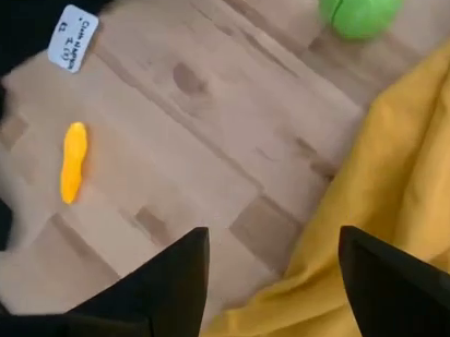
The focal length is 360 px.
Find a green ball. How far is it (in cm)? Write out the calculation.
Position in the image: (358, 5)
Endpoints: (320, 11), (397, 11)
Span in pixels = 397 - 320 = 77 px
Actual span ≈ 4.8 cm
Distance = focal length · actual span / span in pixels = 360 · 4.8 / 77 = 22.4 cm
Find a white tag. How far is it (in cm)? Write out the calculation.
Position in the image: (77, 26)
Endpoints: (60, 65), (83, 10)
Span in pixels = √((83 - 60)² + (65 - 10)²) = 60 px
Actual span ≈ 5.0 cm
Distance = focal length · actual span / span in pixels = 360 · 5.0 / 60 = 30.0 cm
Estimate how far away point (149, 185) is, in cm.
28.1
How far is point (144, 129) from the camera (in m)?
0.283
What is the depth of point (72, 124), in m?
0.282
